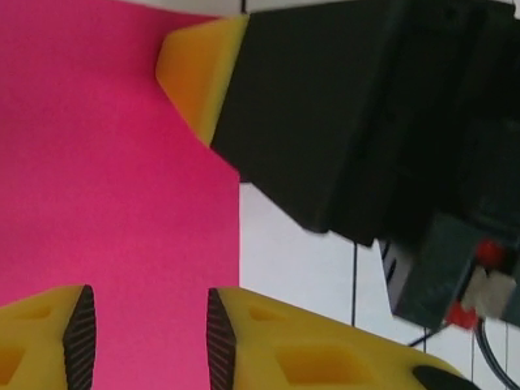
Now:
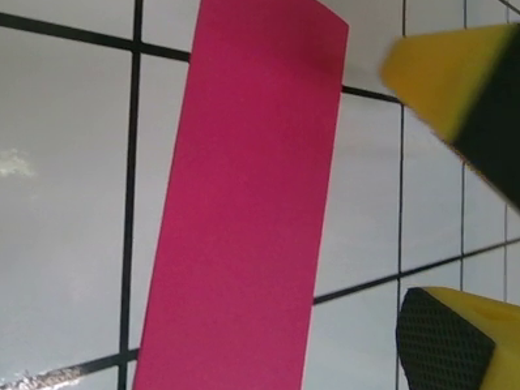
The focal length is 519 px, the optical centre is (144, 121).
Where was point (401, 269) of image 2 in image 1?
hidden
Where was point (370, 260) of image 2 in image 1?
hidden
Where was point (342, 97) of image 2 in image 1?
hidden
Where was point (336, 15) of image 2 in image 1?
hidden
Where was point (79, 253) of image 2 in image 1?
out of view
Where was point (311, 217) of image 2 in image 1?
hidden
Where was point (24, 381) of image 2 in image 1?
out of view
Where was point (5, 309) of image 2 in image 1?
out of view
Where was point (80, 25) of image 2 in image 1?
out of view
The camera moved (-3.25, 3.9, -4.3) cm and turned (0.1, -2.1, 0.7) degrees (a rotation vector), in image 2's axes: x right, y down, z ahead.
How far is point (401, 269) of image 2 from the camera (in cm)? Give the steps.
In image 1: hidden, so can't triangulate
Estimated depth ≈ 29.5 cm
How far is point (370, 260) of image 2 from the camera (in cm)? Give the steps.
In image 1: hidden, so can't triangulate
Estimated depth ≈ 27.1 cm
